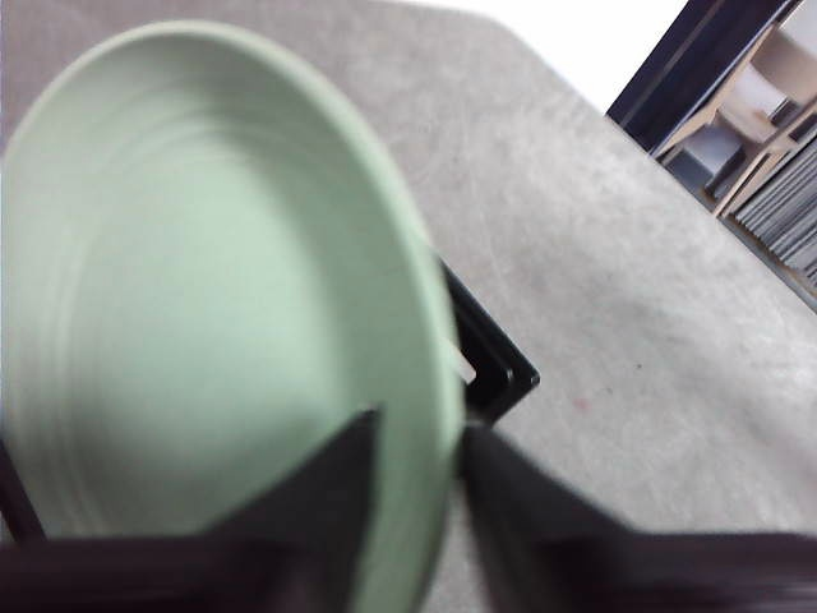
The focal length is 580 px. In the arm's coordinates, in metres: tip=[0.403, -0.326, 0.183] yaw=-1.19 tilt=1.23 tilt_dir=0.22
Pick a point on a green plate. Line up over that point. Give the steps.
Green plate: at (222, 281)
Spot straight below the gripper: (422, 446)
Offset right in the picture ~ -0.051 m
Offset up in the picture ~ 0.053 m
Picture right, in the arm's axes = (cos(yaw), sin(yaw)) = (cos(-1.19), sin(-1.19)) = (0.372, -0.928)
Picture up, in the arm's axes = (-sin(yaw), cos(yaw)) = (0.928, 0.372)
Move = offset right * picture right + offset up * picture up = -0.051 * (0.372, -0.928) + 0.053 * (0.928, 0.372) = (0.030, 0.067) m
New position = tip + move = (0.403, -0.326) + (0.030, 0.067) = (0.433, -0.259) m
Length of the move = sqrt(0.030**2 + 0.067**2) = 0.073 m
Already lined up (within 0.02 m)? 0.073 >= 0.02, so no
